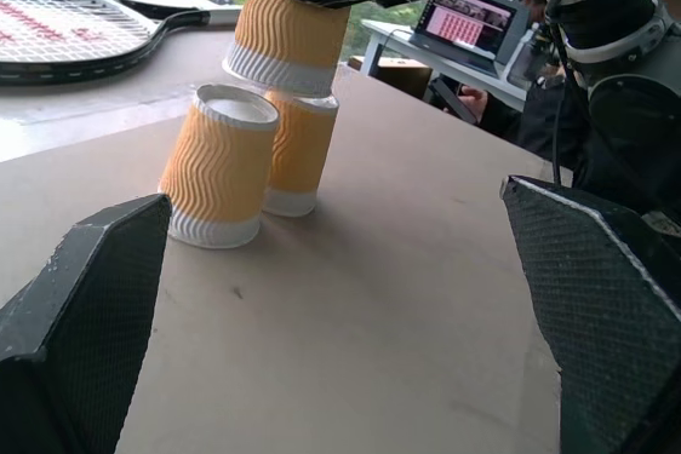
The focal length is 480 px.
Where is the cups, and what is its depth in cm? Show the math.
Pixel: (217, 168)
Edge pixels: (201, 247), (231, 87)
Span in the image = sqrt((231 - 201)^2 + (247 - 87)^2) = 163 px
Actual span ≈ 10.0 cm
Distance from the camera = focal length * actual span / span in the image = 480 * 10.0 / 163 = 29.4 cm
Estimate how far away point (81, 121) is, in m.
0.378
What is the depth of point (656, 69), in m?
0.342
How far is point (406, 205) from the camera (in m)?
0.434
